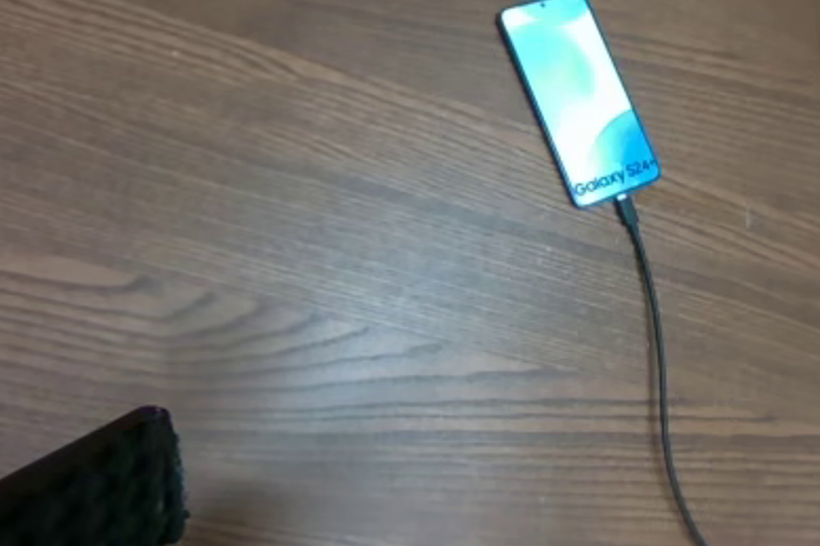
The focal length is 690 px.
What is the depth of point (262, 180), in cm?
42.8
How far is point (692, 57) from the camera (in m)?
0.552
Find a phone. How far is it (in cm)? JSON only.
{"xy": [549, 26], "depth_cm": 50.7}
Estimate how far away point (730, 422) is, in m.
0.491
